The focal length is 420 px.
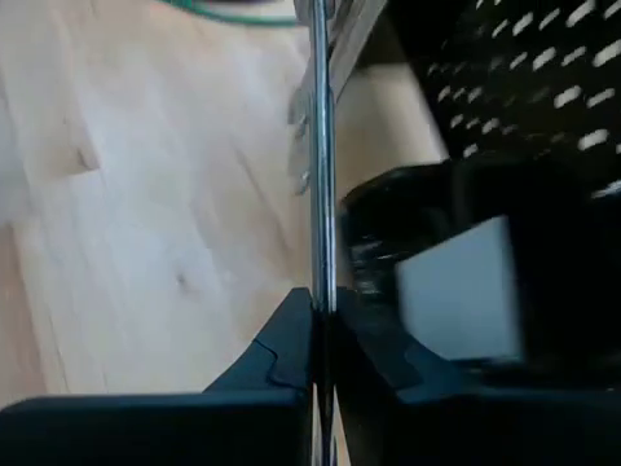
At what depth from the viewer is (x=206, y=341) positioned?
9.04 inches

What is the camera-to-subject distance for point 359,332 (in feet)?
0.259

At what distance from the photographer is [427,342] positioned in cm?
17.3

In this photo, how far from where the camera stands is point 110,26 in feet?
1.035

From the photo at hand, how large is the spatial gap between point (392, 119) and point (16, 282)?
0.917 ft

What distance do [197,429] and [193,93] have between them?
11.96 inches

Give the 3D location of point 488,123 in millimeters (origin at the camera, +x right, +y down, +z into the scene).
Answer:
(105, -65, 256)

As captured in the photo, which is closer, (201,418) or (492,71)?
(201,418)

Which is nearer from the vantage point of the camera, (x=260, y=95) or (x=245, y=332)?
(x=245, y=332)

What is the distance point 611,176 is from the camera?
18.5 centimetres

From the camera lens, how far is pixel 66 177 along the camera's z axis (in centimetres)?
25.4

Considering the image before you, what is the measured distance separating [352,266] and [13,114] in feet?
0.822

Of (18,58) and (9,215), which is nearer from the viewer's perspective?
(9,215)

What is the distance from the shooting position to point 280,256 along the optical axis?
0.857ft

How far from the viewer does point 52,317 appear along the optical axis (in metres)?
0.217

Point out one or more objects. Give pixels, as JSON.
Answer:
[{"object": "slim silver wrench", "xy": [316, 168]}]

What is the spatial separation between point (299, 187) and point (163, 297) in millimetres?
115

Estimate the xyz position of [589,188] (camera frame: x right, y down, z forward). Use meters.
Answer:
(0.123, -0.020, 0.193)
